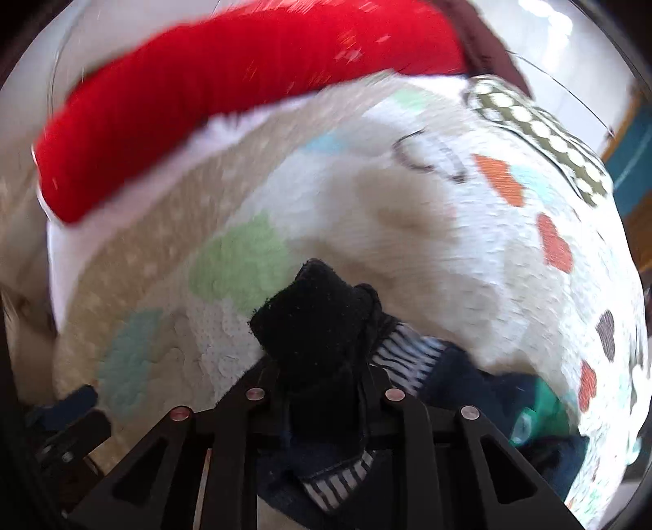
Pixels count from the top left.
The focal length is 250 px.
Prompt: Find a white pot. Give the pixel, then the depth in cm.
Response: I can't see the white pot here.

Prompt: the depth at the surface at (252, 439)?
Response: It's about 6.1 centimetres away.

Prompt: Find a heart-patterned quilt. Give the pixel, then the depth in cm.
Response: (408, 228), 21.0 centimetres

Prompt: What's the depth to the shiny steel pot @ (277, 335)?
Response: I don't see the shiny steel pot anywhere in the frame.

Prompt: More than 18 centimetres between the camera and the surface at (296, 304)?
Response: no

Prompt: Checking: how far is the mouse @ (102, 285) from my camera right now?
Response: This photo doesn't show any mouse.

